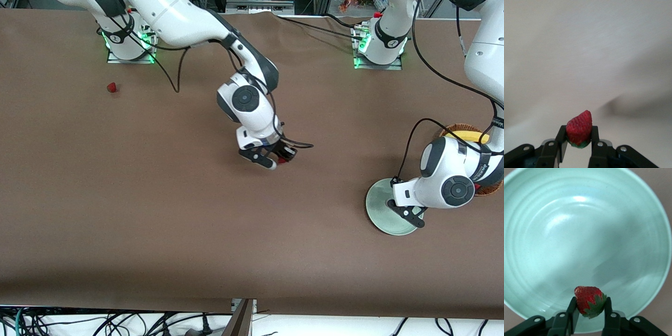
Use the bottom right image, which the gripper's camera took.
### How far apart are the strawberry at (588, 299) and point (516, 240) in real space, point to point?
Approximately 101 millimeters.

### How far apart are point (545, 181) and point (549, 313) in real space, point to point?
Approximately 152 millimeters.

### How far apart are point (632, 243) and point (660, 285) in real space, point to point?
Approximately 58 millimeters.

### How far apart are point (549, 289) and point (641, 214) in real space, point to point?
Approximately 140 millimeters.

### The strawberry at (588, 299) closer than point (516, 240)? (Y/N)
Y.

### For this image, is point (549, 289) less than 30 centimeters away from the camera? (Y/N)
Y.

